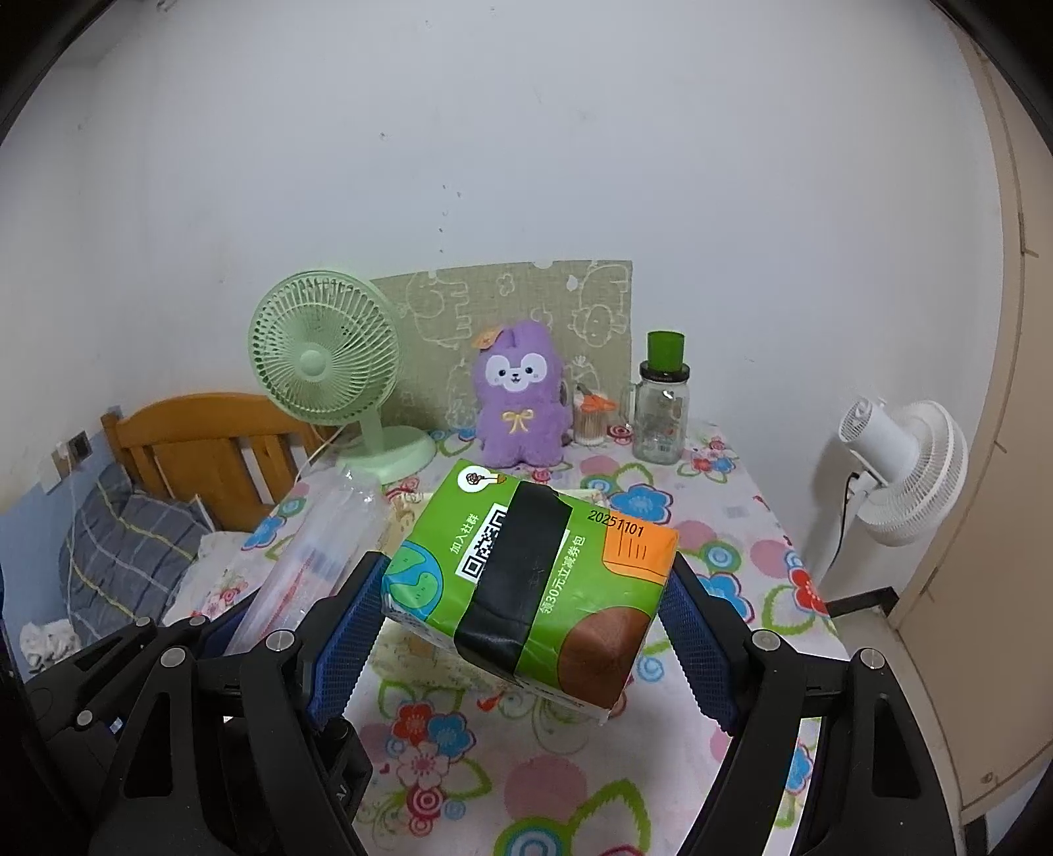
I'd like to know the width of the purple plush at x=520, y=402. Give it in mm. 127 millimeters
what is distance of the green tissue pack at x=534, y=573 to the camera
Give it in mm. 100 millimeters
How far does the camera sit from the purple plush at x=520, y=402 (mm)? 570 millimeters
